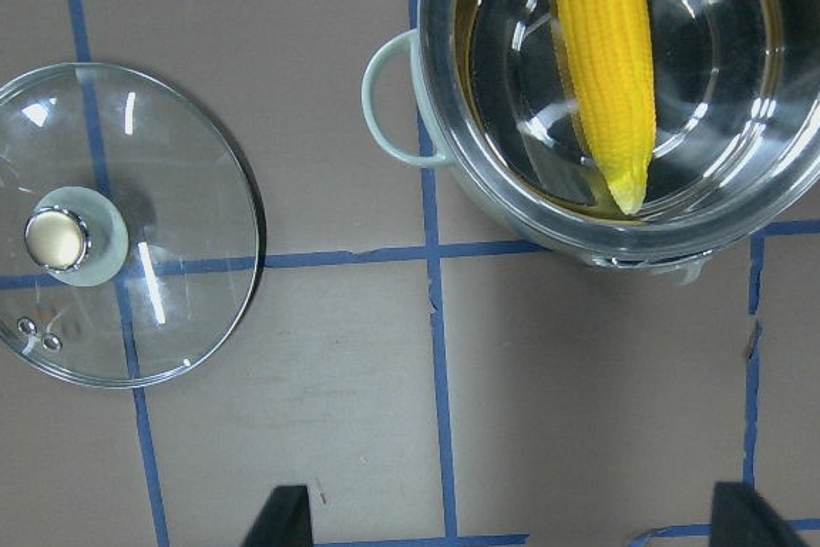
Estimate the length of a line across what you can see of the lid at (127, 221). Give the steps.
Actual size ≈ 23.7 cm
Edge pixels: (127, 69), (127, 386)
Apparent size = 386 − 69 = 317 px
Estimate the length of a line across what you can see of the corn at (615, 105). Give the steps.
Actual size ≈ 4.3 cm
Edge pixels: (580, 108), (654, 102)
Apparent size = √((654 − 580)² + (108 − 102)²) = 74 px
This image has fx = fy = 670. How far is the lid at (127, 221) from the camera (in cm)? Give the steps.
Distance = focal length × actual size ÷ apparent size = 670 × 23.7 ÷ 317 = 50.1 cm
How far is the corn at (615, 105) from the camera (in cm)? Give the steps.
Distance = focal length × actual size ÷ apparent size = 670 × 4.3 ÷ 74 = 38.9 cm
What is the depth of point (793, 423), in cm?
52.4
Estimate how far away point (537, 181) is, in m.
0.433
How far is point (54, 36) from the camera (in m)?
0.473
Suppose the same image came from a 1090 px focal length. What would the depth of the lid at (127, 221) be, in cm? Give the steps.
Distance = focal length × actual size ÷ apparent size = 1090 × 23.7 ÷ 317 = 81.5 cm
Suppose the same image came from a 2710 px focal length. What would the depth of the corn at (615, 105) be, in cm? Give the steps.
Distance = focal length × actual size ÷ apparent size = 2710 × 4.3 ÷ 74 = 157.5 cm
